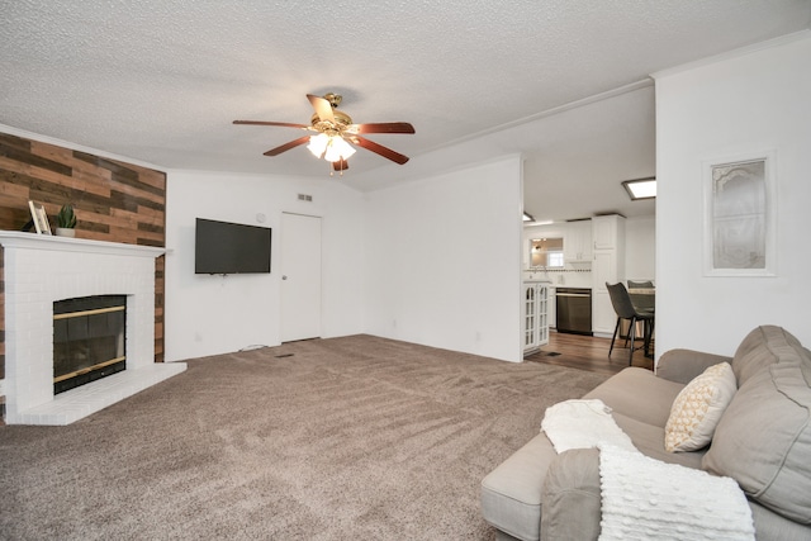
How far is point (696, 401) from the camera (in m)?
1.40
